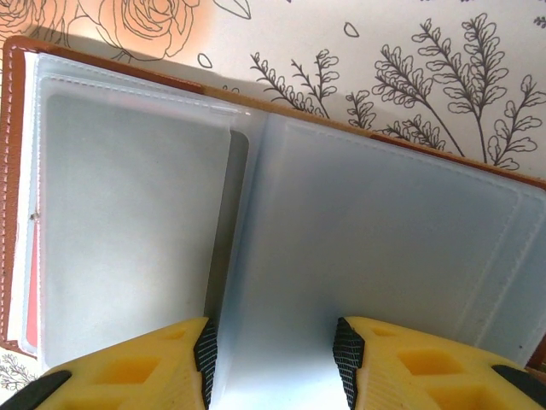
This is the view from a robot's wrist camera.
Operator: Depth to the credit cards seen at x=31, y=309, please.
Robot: It's about 4 in away.
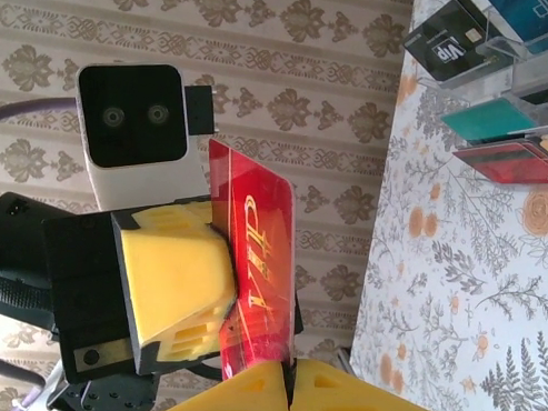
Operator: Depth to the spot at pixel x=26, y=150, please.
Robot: It's about 27 in away.
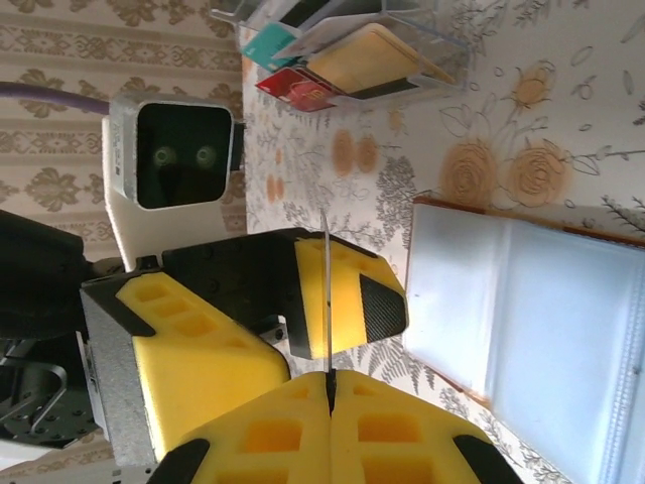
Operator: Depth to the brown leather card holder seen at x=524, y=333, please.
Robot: It's about 7 in away.
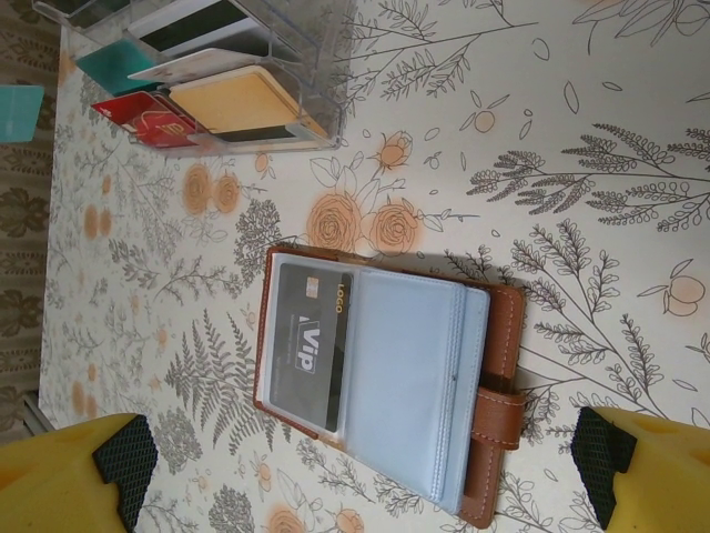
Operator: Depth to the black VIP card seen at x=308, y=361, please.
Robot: It's about 10 in away.
